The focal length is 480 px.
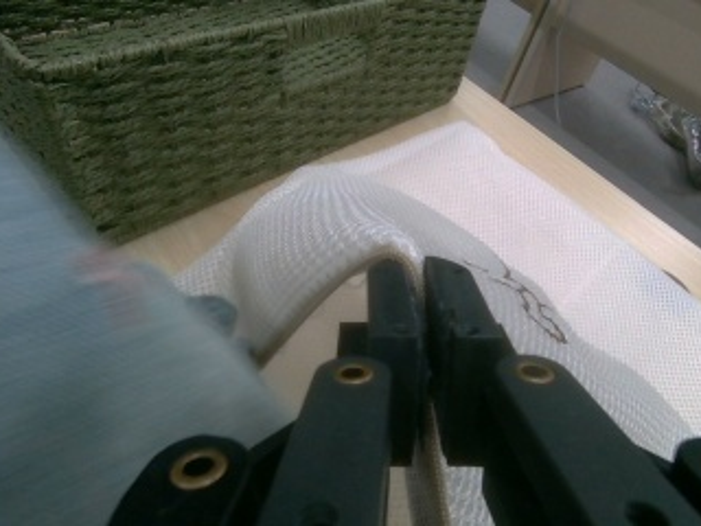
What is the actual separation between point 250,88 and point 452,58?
0.215m

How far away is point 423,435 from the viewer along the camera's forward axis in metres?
0.083

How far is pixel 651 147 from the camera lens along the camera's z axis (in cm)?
185.5

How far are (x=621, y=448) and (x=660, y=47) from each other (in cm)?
163.6

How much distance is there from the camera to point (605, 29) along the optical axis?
4.569 feet

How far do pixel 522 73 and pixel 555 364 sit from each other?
1817 millimetres

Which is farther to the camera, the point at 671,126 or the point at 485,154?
the point at 671,126

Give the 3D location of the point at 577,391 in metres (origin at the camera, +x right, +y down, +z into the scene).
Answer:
(0.031, 0.018, 0.064)

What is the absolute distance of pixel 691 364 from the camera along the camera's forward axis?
1.044ft

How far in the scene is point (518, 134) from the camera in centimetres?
47.6

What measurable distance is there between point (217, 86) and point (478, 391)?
26.9 cm

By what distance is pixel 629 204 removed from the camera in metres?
0.437

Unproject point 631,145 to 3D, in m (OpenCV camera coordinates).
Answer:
(1.118, -0.466, 1.837)

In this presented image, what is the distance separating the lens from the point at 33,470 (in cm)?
9.2

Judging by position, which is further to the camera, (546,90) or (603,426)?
(546,90)

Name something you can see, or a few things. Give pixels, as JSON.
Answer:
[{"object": "mesh bag", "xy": [585, 286]}]

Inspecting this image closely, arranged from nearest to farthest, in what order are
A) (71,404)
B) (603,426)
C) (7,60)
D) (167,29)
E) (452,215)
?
(603,426), (71,404), (7,60), (452,215), (167,29)

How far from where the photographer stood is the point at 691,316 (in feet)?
1.127
